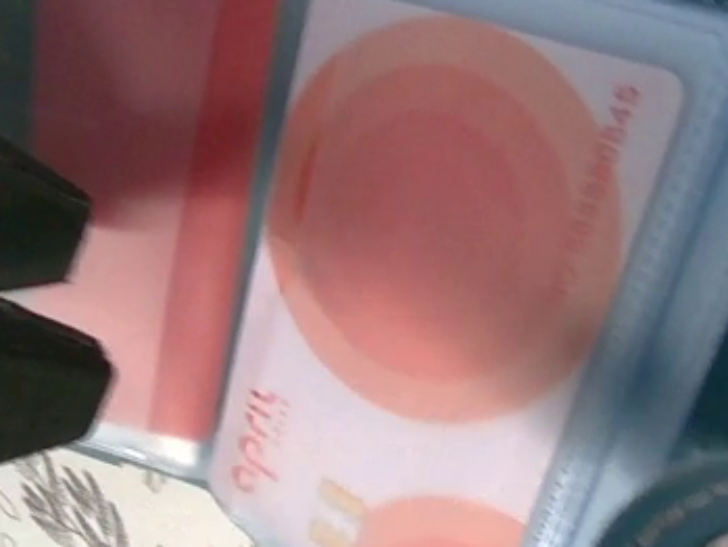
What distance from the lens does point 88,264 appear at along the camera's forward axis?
15.0 cm

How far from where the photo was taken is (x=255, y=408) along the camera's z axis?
0.470 ft

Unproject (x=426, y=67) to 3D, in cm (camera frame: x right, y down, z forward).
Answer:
(0.8, -2.6, 11.7)

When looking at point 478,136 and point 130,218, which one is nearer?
point 478,136

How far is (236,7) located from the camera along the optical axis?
13.4cm

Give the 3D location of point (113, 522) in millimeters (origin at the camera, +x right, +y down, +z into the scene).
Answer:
(-55, 55, 190)

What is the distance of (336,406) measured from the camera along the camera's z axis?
0.437 feet

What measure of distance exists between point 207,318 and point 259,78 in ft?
0.133

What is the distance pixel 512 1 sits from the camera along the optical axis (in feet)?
0.361

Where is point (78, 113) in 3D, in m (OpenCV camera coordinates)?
(-0.046, -0.026, 0.142)

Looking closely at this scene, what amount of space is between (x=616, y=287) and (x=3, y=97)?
100 mm

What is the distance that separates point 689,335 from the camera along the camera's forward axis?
10.4 cm

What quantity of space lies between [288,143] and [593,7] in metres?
0.048

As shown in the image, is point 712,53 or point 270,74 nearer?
point 712,53

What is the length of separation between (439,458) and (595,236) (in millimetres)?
38

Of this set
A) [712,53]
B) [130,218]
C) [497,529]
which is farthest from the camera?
[130,218]

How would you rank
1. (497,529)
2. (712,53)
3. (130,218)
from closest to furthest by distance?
(712,53) → (497,529) → (130,218)

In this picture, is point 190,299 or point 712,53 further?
point 190,299

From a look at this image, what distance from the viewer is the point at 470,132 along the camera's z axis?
11.5 centimetres

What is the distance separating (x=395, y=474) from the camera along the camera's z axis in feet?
0.422

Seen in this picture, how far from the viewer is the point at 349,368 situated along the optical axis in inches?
5.15

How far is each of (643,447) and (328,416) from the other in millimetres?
46

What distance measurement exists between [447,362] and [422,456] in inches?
0.57
